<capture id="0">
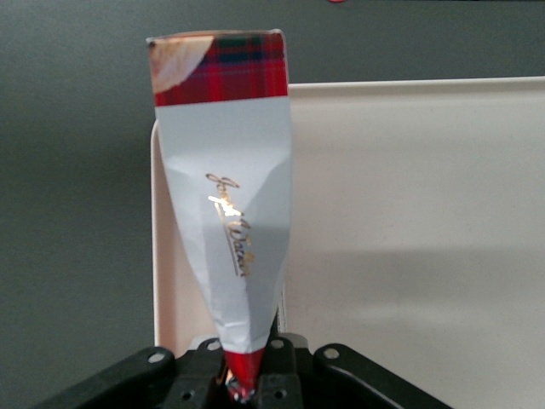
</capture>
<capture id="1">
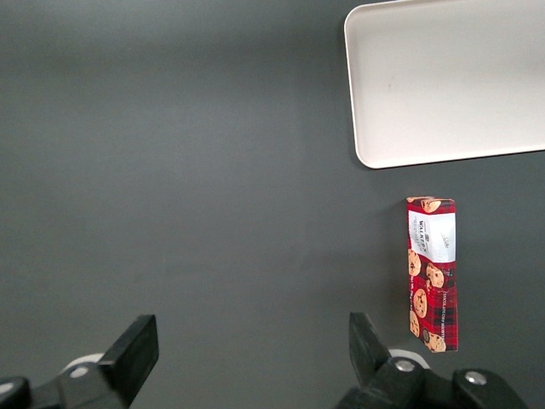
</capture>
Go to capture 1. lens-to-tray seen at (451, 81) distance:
54.9 cm.
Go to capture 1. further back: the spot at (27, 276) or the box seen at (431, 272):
The spot at (27, 276).
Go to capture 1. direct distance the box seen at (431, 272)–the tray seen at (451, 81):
32.0 cm.
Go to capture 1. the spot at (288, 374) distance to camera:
59.9 cm.
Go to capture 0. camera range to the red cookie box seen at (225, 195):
9.6 cm.
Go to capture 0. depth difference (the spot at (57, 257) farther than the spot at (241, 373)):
10.8 cm.
